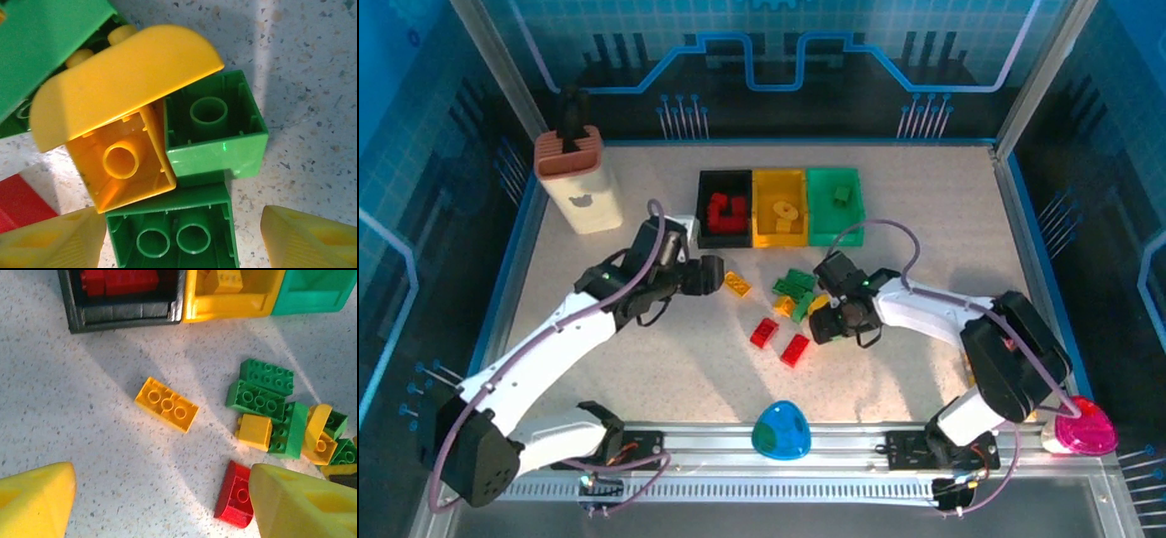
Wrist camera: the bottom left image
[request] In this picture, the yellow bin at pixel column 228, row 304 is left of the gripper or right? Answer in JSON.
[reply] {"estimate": "right"}
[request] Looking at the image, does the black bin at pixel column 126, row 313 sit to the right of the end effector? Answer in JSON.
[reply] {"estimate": false}
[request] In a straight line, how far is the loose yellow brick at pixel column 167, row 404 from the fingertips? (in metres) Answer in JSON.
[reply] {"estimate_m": 0.167}
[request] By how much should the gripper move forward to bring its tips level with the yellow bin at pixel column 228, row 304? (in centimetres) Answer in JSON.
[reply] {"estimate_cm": 22.8}
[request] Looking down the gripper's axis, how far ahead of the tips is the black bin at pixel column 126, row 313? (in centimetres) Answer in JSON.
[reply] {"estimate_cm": 19.2}
